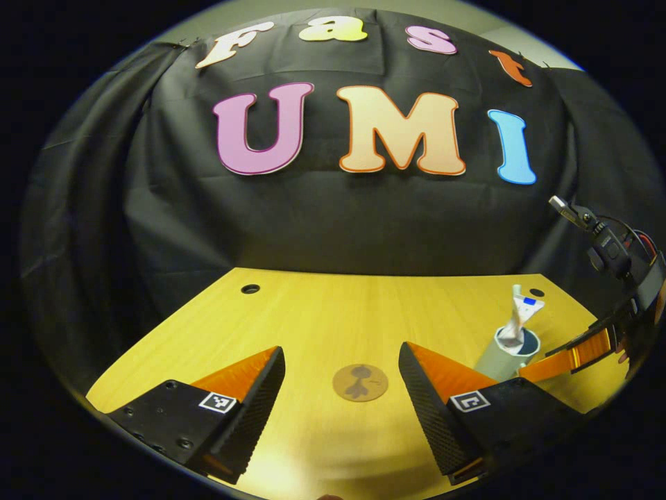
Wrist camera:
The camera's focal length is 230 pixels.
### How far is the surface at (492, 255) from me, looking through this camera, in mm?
584

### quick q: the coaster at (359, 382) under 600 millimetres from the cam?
Yes.

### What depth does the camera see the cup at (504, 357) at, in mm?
194

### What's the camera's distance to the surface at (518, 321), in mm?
206

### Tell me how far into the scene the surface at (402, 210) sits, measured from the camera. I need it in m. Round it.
0.58

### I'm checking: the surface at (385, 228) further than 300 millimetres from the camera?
Yes.

